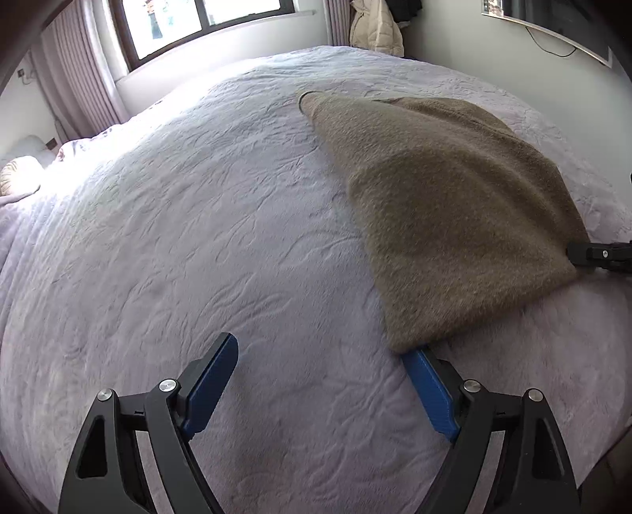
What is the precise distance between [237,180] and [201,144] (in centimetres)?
14.5

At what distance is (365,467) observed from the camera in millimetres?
79

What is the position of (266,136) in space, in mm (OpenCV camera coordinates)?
(-60, -156, 252)

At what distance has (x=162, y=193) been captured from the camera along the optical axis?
0.230 metres

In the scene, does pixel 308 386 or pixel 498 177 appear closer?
pixel 308 386

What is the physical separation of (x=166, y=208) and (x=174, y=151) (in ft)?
0.540

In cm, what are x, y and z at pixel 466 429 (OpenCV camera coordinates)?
(4.3, 4.6, 4.8)

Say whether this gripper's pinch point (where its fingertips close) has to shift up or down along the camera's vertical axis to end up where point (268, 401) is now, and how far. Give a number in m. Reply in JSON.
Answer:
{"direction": "down", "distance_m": 0.027}

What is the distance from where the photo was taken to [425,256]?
0.113m

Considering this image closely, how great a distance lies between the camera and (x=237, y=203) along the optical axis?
0.620 ft

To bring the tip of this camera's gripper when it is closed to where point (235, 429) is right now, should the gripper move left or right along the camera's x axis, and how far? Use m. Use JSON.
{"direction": "left", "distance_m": 0.038}

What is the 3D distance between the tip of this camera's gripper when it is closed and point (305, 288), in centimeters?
2.5

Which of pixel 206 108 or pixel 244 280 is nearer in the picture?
pixel 244 280

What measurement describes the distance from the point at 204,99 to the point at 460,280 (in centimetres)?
71.2

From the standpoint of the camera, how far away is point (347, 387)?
0.100m

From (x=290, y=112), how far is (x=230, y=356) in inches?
12.06

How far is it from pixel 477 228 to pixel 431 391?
0.301 ft

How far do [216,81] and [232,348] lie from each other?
96.4 cm

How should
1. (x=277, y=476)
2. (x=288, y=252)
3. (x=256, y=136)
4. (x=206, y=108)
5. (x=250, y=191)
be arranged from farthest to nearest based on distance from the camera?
(x=206, y=108) > (x=256, y=136) > (x=250, y=191) > (x=288, y=252) > (x=277, y=476)

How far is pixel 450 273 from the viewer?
107 millimetres

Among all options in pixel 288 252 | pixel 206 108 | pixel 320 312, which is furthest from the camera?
pixel 206 108

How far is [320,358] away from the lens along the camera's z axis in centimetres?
10.9

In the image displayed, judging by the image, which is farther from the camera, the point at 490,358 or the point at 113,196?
the point at 113,196

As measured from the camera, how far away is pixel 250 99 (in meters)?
0.352

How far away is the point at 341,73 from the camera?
14.81 inches

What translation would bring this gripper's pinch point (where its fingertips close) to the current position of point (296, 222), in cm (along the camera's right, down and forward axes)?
(-1.4, -6.6, 3.2)

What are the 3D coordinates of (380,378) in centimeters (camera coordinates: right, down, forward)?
(2.9, 5.0, 10.0)
